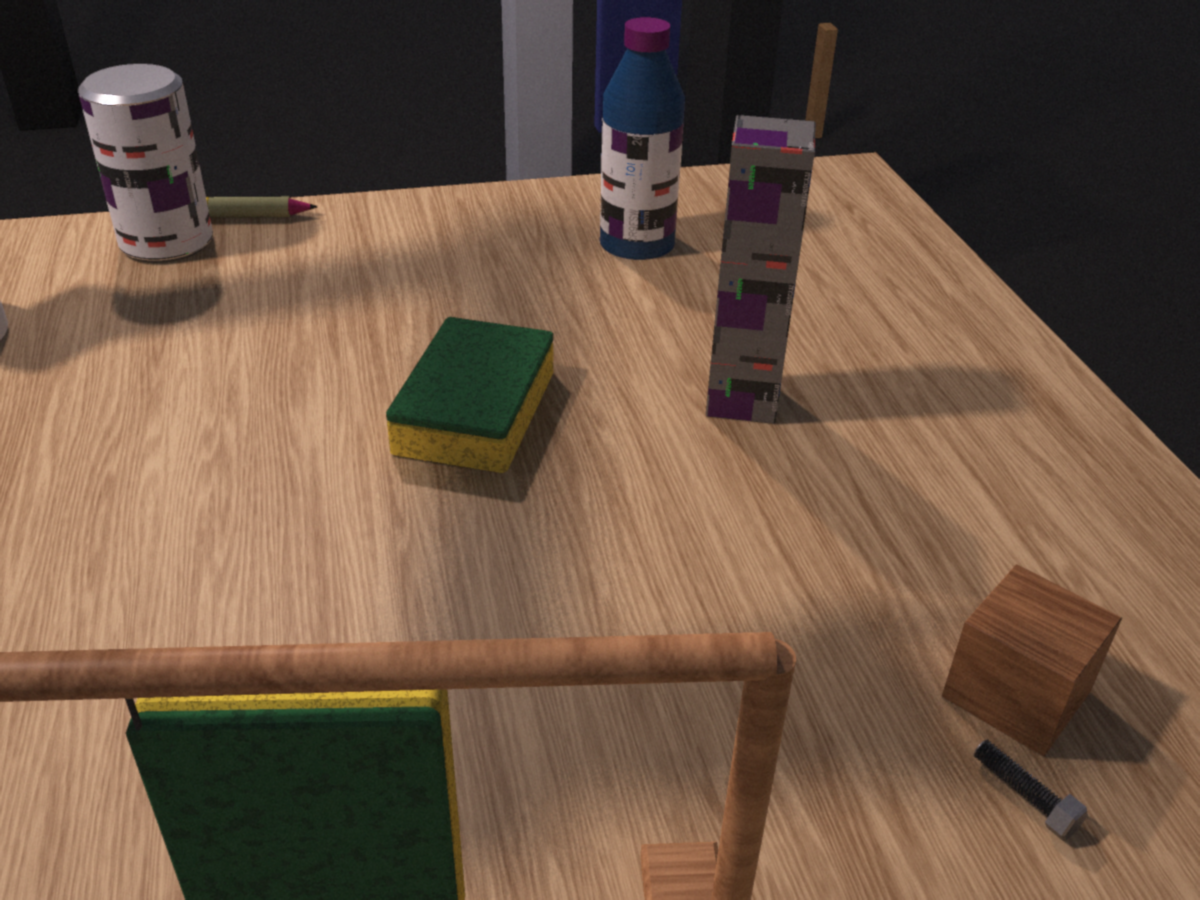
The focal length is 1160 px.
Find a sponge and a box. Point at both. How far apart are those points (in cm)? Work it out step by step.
Sponge: pixel (471, 394), depth ≈ 65.7 cm
Box: pixel (759, 265), depth ≈ 63.0 cm
Offset across the image ≈ 17.3 cm
Depth offset = 65.7 - 63.0 = 2.7 cm
Total distance = √(offset across the image² + depth offset²) = √(17.3² + 2.7²) = 17.5 cm
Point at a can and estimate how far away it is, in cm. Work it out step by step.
Location: (147, 161)
Opposite edges: (125, 65), (173, 260)
Span in the image = √((173 - 125)² + (260 - 65)²) = 201 px
Actual span ≈ 13.2 cm
Depth = focal length × actual span / span in the image = 1160 × 13.2 / 201 = 76.2 cm
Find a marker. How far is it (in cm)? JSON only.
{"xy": [255, 207], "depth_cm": 87.5}
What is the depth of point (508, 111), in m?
2.545
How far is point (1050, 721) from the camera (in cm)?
49.3
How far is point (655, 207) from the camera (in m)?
0.823
